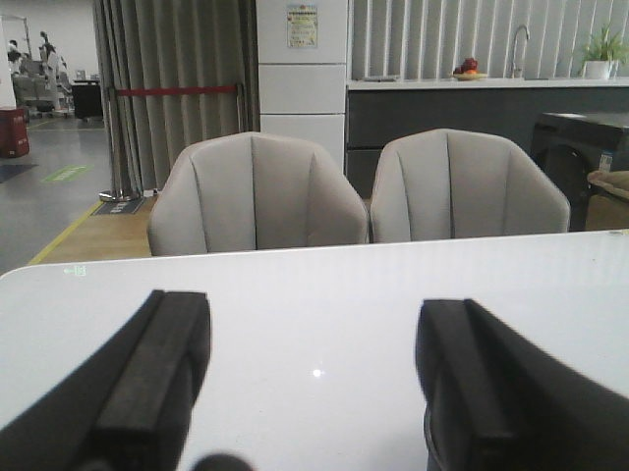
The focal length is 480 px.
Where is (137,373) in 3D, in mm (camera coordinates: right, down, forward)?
(-31, 27, 84)

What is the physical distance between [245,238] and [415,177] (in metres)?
0.44

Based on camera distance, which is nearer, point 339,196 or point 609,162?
point 339,196

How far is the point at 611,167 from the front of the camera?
182.1cm

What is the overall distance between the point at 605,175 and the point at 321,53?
182.5 centimetres

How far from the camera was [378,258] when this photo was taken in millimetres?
844

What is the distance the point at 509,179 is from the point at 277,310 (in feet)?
2.53

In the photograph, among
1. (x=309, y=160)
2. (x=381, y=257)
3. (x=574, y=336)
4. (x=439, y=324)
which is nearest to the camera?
(x=439, y=324)

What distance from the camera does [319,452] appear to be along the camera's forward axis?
42.9 centimetres

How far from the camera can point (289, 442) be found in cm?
44.2

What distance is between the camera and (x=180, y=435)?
3.52 inches

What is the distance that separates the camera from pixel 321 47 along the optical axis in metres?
3.01

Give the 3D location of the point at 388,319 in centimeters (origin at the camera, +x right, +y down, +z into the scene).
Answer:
(9.9, 14.3, 65.1)

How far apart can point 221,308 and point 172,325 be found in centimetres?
60.0

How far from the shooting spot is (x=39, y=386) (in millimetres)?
520

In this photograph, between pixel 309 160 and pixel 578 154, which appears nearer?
pixel 309 160

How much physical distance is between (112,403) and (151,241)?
0.96m

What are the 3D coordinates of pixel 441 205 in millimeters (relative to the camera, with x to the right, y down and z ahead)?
(319, -21, 1219)

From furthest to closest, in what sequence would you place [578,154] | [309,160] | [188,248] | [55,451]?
[578,154]
[309,160]
[188,248]
[55,451]

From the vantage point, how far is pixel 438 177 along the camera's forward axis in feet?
3.99

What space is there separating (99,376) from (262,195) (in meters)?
1.08

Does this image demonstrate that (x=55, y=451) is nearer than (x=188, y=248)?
Yes

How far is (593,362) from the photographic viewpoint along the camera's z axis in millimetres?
559
